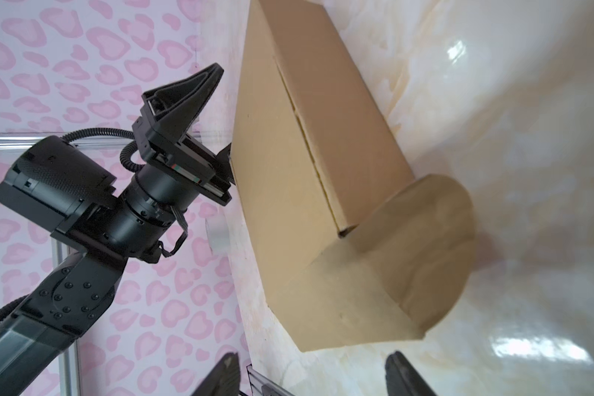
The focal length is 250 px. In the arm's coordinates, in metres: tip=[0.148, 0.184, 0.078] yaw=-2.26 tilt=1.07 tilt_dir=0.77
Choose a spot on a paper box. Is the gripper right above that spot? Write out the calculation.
Paper box: pixel (303, 193)
Where the gripper would land: (438, 300)
Gap right in the image ≈ -0.047 m
Gap up in the image ≈ 0.049 m
Image right, in the arm's axes = (cos(yaw), sin(yaw)) = (cos(-2.26), sin(-2.26)) = (-0.636, -0.772)
Image up, in the arm's axes = (-sin(yaw), cos(yaw)) = (0.772, -0.636)
Move = gap right × image right + gap up × image up = -0.047 × (-0.636, -0.772) + 0.049 × (0.772, -0.636) = (0.068, 0.005) m
New position = tip + move = (0.148, 0.184) + (0.068, 0.005) = (0.216, 0.189) m
Distance to move = √(0.068² + 0.005²) = 0.068 m
Lined up (within 0.02 m)? 0.068 ≥ 0.02, so no
